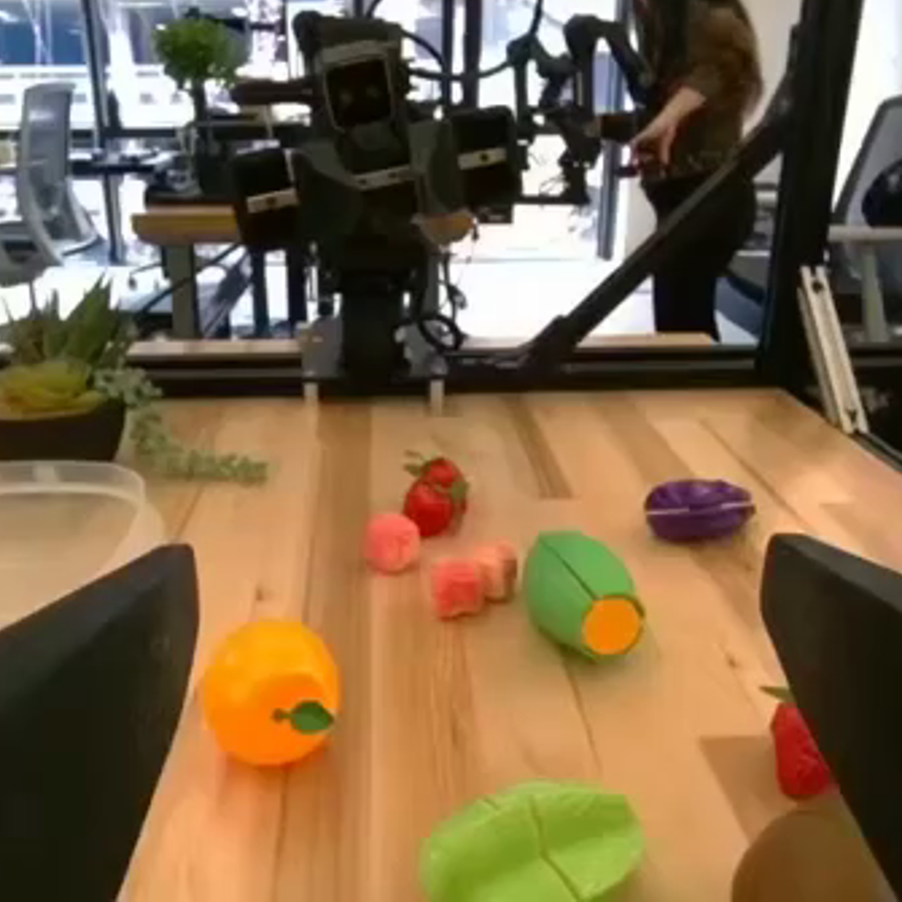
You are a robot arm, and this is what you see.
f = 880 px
The gripper-frame vertical offset from the gripper line to the red strawberry seen at column 798, row 776 comes out to 173 millimetres down.
For the fingers to line up with the red strawberry seen at column 798, row 776, the hand should shift 137 millimetres to the right.
Only counting the approach direction, the red strawberry seen at column 798, row 776 is forward of the fingertip plane by 159 millimetres.
